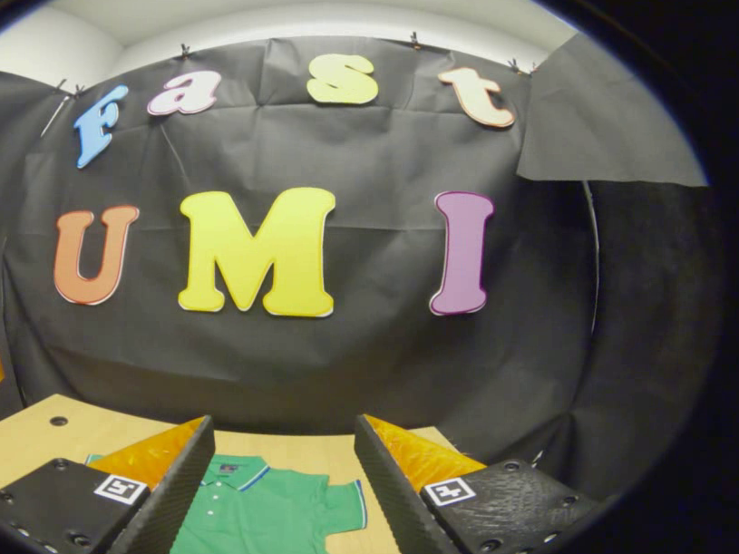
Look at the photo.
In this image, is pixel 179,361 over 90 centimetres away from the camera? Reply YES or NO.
NO
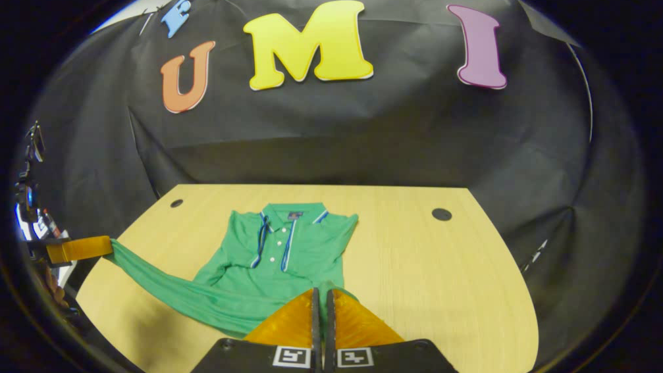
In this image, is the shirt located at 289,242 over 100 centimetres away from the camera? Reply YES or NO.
NO
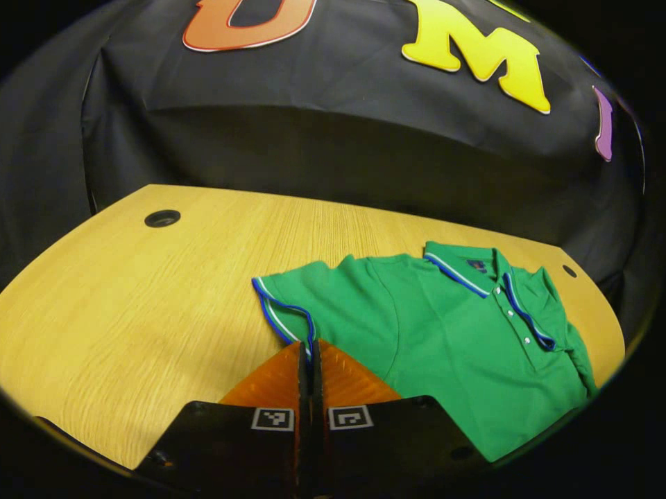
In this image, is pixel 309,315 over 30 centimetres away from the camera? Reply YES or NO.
NO
